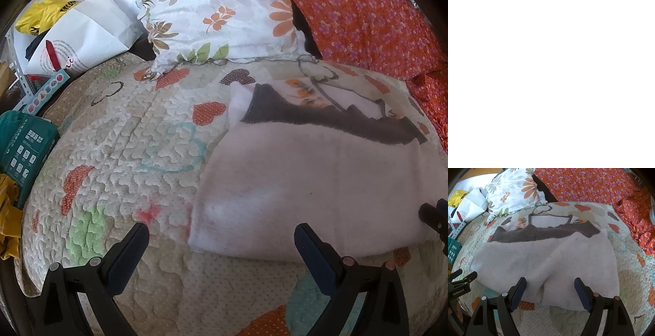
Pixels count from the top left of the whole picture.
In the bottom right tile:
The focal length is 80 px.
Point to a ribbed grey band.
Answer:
(543, 232)

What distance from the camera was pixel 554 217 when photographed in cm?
27.6

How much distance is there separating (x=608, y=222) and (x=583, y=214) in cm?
11.3

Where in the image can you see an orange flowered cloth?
[596, 185]

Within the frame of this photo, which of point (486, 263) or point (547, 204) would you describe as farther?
point (547, 204)

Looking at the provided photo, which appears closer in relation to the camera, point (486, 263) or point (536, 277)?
point (536, 277)

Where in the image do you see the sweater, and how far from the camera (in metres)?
(546, 258), 0.143 metres

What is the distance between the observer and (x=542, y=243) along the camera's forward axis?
0.547 ft

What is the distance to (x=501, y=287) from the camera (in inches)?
5.14

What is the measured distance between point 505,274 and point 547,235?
0.424ft

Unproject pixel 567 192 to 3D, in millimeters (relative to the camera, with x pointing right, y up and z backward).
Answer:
(111, 405, -366)

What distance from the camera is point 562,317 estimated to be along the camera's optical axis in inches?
4.29

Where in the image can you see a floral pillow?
[512, 192]

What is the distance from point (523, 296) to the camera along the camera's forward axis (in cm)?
11.9

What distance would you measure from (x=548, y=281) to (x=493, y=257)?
0.156 meters

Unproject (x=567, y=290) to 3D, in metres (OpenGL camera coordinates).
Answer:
(0.027, -0.054, -0.117)

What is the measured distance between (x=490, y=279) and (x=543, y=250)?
0.146 meters

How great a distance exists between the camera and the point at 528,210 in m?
0.363

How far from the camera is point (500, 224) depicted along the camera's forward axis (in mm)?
346

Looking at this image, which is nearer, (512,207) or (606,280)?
(606,280)

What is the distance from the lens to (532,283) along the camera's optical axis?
4.77 inches
